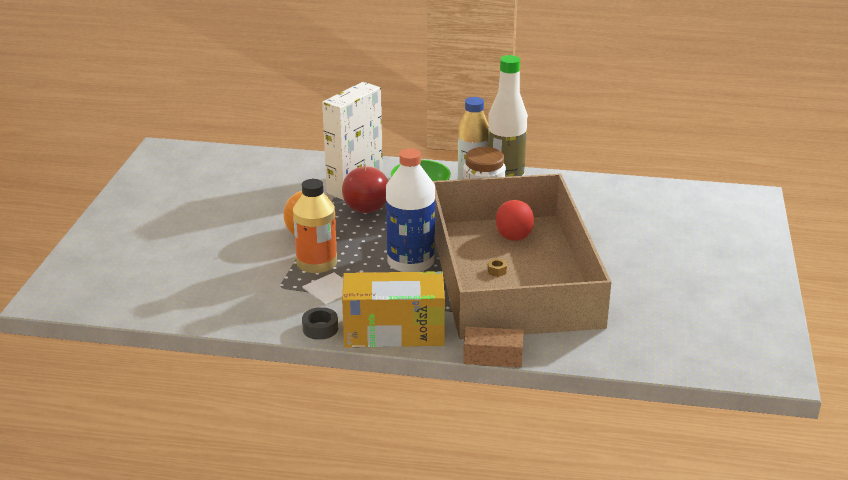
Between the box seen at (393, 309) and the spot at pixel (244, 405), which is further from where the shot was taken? The spot at pixel (244, 405)
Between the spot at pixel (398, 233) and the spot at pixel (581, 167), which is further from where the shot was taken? The spot at pixel (581, 167)
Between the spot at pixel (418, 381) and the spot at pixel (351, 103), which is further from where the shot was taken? The spot at pixel (418, 381)
